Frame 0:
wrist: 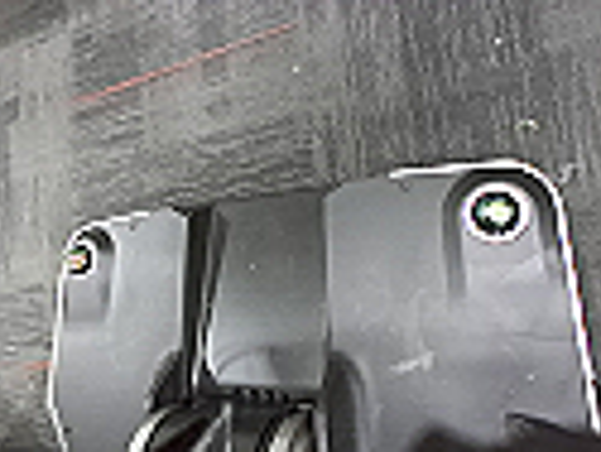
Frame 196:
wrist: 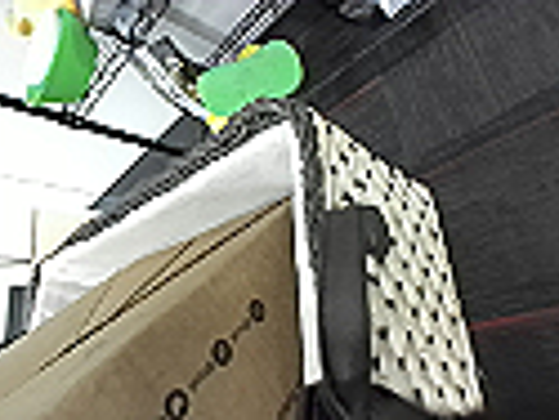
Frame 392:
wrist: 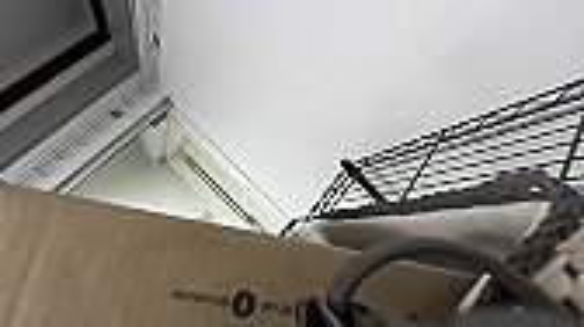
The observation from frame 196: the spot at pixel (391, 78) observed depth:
96.8 cm
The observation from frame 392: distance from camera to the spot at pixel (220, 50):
91.1 cm
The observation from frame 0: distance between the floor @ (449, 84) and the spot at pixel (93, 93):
81.8 cm
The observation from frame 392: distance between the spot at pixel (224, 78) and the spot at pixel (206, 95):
20.8 cm
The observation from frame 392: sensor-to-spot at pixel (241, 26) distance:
76.9 cm
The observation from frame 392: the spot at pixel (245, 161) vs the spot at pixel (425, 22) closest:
the spot at pixel (425, 22)
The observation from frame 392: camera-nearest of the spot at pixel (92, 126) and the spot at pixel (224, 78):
the spot at pixel (224, 78)
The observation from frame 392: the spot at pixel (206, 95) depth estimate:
119.3 cm
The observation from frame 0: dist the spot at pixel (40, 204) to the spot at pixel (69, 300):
59.2 cm
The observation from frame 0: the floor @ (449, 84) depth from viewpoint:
69.4 cm
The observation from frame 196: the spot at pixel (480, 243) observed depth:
75.5 cm
